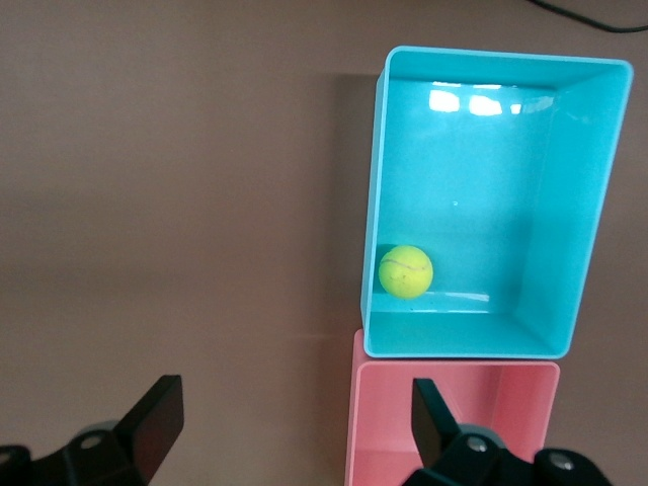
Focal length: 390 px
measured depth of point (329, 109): 46 centimetres
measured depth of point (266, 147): 46 centimetres
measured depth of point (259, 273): 50 centimetres
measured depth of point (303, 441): 58 centimetres
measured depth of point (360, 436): 58 centimetres
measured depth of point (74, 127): 45 centimetres
